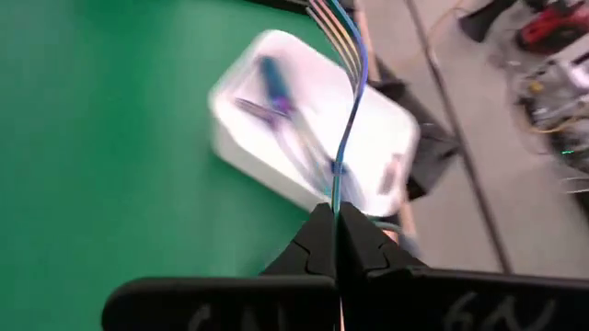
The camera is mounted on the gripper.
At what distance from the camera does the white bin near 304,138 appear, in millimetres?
358 mm
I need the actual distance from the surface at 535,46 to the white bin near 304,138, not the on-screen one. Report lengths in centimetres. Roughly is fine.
310 cm
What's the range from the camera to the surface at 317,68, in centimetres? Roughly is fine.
34 cm
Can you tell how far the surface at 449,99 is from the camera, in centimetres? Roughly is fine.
194 cm
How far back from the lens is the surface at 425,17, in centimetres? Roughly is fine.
224 cm
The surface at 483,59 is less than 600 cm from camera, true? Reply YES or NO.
YES
